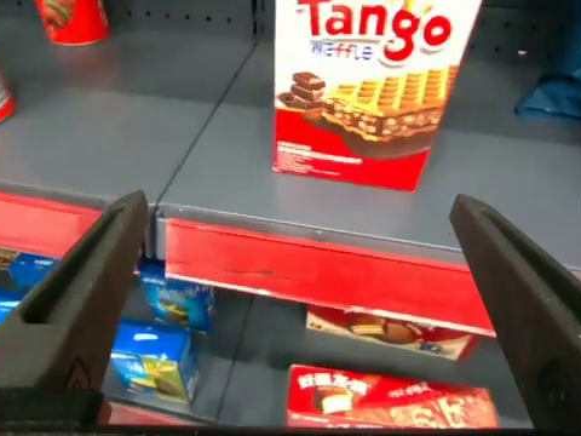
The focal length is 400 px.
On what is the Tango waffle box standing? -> The Tango waffle box is standing on the upper grey shelf.
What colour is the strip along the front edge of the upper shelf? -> The strip along the front edge of the upper shelf is red.
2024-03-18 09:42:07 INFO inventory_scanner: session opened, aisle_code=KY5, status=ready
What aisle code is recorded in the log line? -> The aisle code recorded in the log line is KY5.
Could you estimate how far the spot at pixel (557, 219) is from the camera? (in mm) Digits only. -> 274
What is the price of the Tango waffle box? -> The price of the Tango waffle box cannot be determined from the photo.
